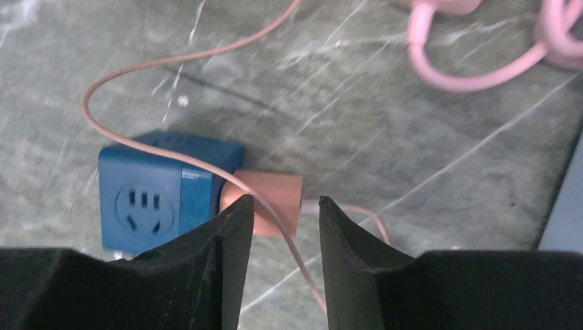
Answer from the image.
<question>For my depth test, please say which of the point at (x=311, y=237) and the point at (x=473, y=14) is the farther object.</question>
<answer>the point at (x=311, y=237)</answer>
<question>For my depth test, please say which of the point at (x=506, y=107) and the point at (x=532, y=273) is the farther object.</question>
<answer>the point at (x=506, y=107)</answer>
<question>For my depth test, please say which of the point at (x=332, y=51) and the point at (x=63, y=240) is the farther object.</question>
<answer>the point at (x=63, y=240)</answer>
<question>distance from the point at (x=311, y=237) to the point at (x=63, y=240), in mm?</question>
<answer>around 209 millimeters</answer>
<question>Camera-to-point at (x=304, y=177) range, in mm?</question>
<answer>around 197 millimeters</answer>
